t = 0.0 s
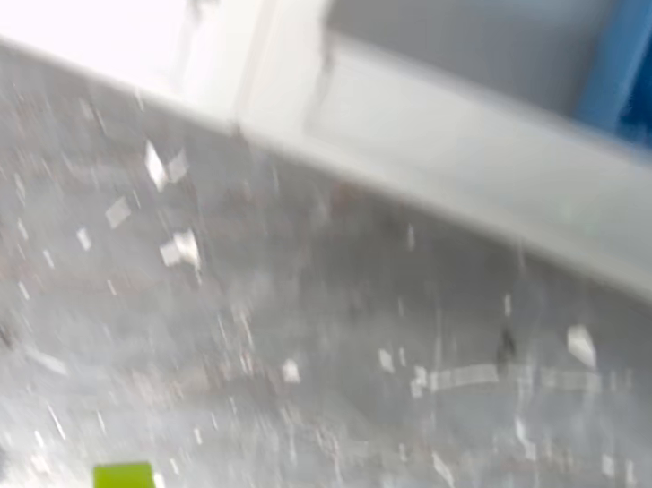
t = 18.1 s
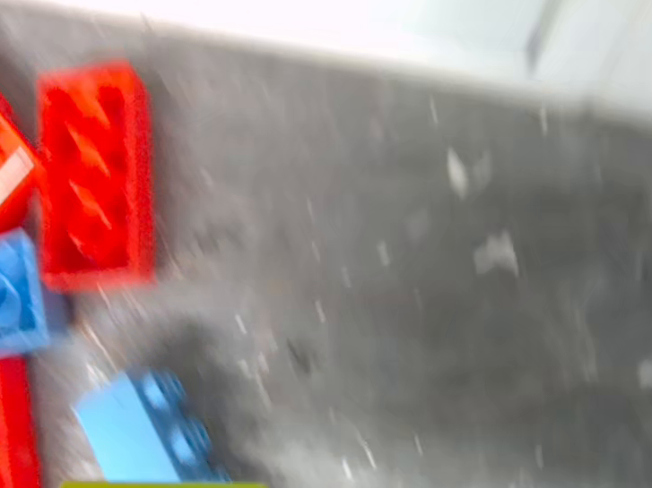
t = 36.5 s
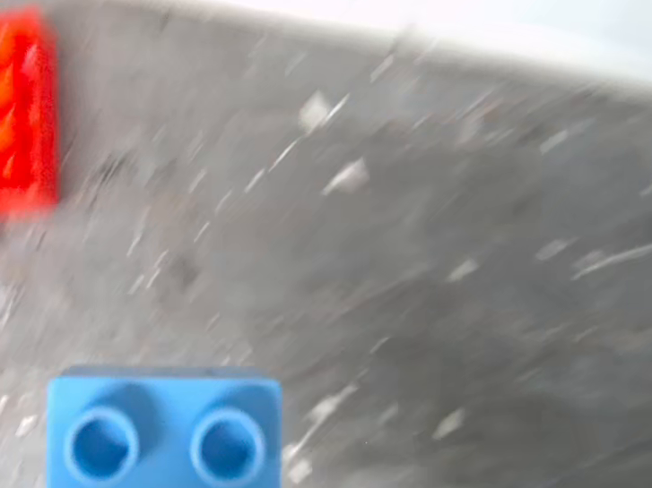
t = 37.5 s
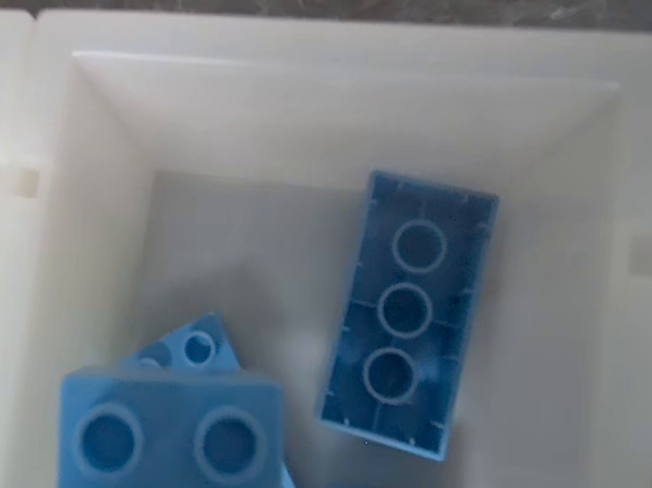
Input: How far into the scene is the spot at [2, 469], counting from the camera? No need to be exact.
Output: The camera is 10 cm from the spot at [2, 469].
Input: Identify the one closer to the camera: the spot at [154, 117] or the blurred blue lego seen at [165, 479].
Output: Going with the blurred blue lego seen at [165, 479].
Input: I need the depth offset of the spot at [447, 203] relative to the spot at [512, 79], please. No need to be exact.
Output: The spot at [447, 203] sits 5 cm further back.
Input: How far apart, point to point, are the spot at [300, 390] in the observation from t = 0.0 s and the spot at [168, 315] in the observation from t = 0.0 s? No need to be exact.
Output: Roughly 4 cm in a straight line.
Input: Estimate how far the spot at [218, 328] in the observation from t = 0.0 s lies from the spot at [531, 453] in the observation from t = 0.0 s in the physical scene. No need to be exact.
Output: Roughly 9 cm in a straight line.
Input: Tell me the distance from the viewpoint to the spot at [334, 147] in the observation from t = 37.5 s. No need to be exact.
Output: Depth: 15 cm.
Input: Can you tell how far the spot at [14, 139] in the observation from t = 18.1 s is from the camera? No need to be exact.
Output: Estimated at 18 cm.
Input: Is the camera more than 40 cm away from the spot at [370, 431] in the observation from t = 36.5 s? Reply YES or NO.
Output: NO
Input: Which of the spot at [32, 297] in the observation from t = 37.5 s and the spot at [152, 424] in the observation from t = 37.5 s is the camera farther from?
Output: The spot at [32, 297] in the observation from t = 37.5 s, I'd say.
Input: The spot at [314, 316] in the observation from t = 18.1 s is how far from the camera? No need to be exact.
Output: 19 cm from the camera.
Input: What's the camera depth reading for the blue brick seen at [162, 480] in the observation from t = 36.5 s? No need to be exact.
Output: I'd estimate 7 cm.
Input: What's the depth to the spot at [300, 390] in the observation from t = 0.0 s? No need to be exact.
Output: 18 cm from the camera.
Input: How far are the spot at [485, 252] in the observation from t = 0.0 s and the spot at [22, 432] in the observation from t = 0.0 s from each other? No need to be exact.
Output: Estimated: 15 cm.
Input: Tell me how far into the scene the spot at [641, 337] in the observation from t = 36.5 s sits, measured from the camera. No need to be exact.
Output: Its depth is about 21 cm.
